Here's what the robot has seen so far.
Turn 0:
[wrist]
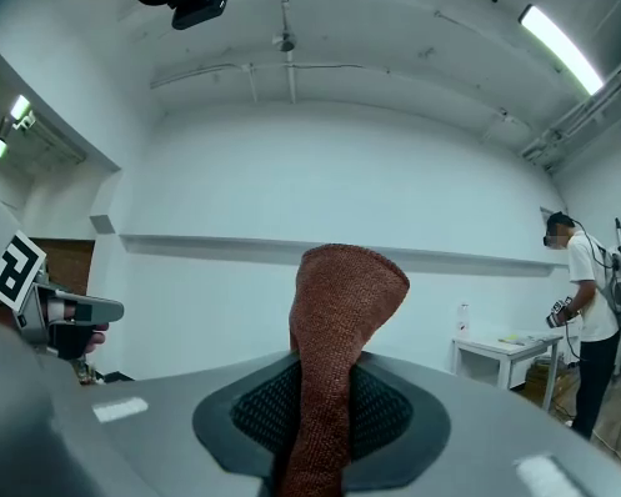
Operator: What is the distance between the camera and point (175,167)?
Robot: ~1.54 m
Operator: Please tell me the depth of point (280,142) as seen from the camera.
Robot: ~1.55 m
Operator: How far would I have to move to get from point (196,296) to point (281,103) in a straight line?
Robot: ~1.99 m
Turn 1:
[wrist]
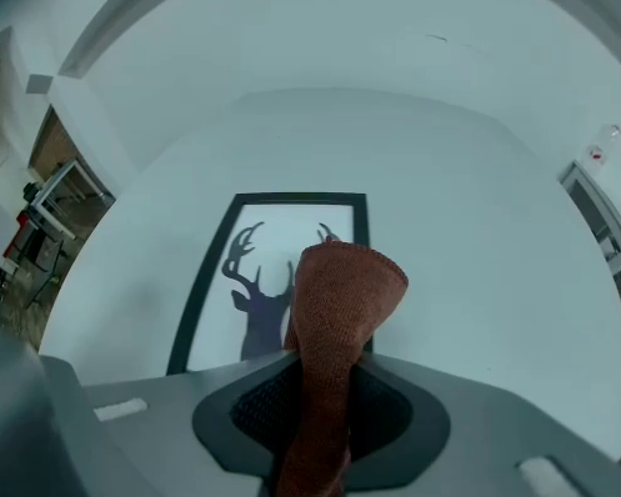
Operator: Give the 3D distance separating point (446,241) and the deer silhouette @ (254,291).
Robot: ~0.19 m
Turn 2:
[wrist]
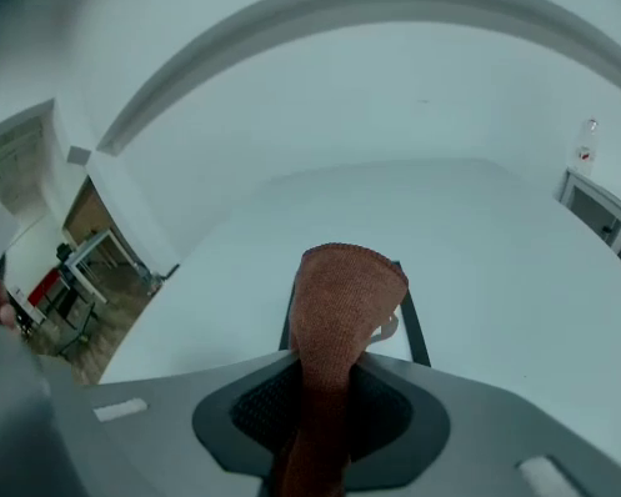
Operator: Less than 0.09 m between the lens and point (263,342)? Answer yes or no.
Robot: no
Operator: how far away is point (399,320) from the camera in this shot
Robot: ~0.18 m
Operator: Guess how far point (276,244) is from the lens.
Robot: ~0.38 m
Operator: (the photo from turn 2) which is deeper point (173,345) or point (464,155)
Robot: point (464,155)
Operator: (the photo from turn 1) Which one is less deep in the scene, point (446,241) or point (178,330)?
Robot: point (178,330)
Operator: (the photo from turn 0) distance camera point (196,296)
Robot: ~1.36 m
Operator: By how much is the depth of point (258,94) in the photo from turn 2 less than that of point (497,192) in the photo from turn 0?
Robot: 0.65 m
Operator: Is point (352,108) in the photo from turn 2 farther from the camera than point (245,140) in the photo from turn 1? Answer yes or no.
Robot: yes
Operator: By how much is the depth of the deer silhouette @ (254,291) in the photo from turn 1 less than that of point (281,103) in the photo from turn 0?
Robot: 1.56 m
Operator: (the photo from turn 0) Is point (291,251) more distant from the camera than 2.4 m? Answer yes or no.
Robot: no
